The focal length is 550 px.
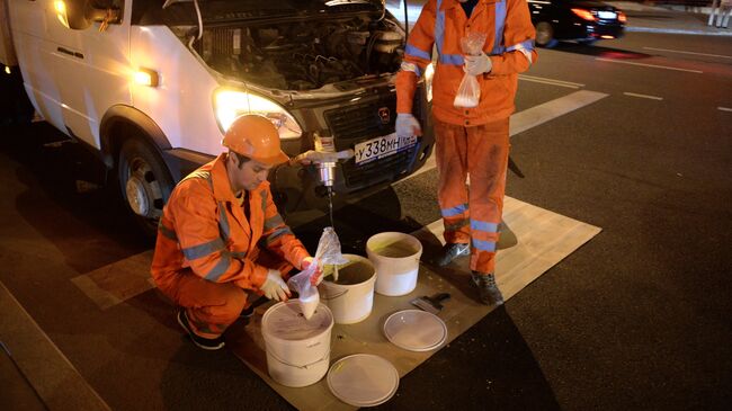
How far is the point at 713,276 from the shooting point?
356 centimetres

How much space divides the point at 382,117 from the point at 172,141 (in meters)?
1.29

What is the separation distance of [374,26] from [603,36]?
9.22 metres

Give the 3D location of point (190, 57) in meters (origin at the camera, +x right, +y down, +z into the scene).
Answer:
(-0.96, -0.81, 3.01)

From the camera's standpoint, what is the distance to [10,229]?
12.7 feet

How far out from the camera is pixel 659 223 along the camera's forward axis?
426 centimetres

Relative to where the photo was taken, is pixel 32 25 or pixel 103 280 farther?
pixel 32 25

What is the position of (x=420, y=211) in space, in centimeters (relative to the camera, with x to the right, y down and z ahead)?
(44, 4, 438)

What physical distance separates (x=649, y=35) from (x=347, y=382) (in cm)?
1490

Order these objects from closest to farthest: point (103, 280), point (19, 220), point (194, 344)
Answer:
point (194, 344) < point (103, 280) < point (19, 220)

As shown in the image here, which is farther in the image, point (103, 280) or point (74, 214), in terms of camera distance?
point (74, 214)

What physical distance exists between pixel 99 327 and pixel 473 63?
2.41 metres

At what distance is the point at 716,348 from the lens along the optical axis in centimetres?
290

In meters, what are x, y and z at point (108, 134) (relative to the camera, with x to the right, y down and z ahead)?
(-1.79, -0.49, 3.82)

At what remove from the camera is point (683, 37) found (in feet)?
46.5

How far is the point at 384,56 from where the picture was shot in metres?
4.24

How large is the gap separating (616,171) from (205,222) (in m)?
4.25

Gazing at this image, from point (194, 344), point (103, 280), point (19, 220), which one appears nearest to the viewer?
point (194, 344)

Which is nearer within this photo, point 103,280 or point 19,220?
point 103,280

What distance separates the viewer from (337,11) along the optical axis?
412cm

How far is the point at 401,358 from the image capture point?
274cm

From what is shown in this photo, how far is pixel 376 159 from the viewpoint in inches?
138

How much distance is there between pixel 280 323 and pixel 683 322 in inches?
88.6
